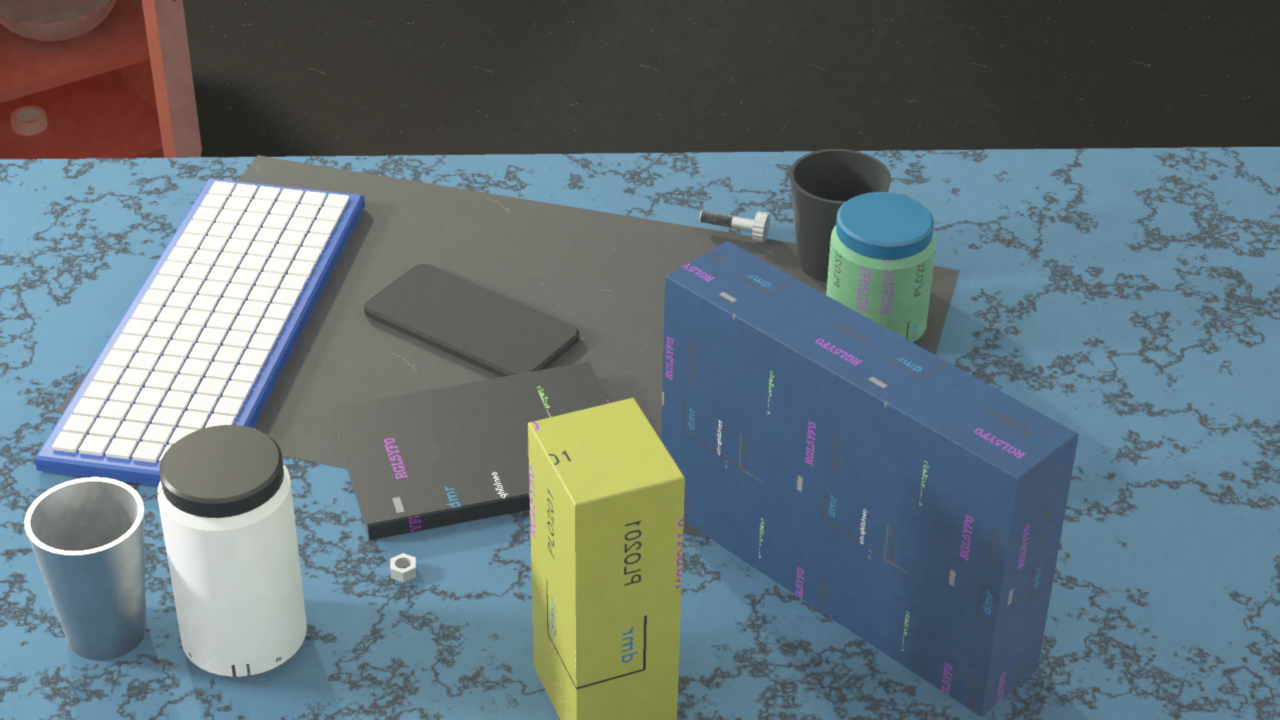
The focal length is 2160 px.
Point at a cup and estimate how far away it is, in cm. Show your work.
Pixel: (97, 577)
Edge pixels: (83, 478), (88, 658)
Size in the image = sqrt((88 - 83)**2 + (658 - 478)**2) = 180 px
Actual size ~ 11.1 cm
Distance = focal length * actual size / size in the image = 2160 * 11.1 / 180 = 133.2 cm
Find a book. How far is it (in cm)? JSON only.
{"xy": [453, 447], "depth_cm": 147.8}
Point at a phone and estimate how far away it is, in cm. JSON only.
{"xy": [471, 322], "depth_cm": 160.2}
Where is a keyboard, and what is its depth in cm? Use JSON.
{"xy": [204, 328], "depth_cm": 158.2}
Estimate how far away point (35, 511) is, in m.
1.299
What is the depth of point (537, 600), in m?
1.285
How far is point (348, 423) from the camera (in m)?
1.497
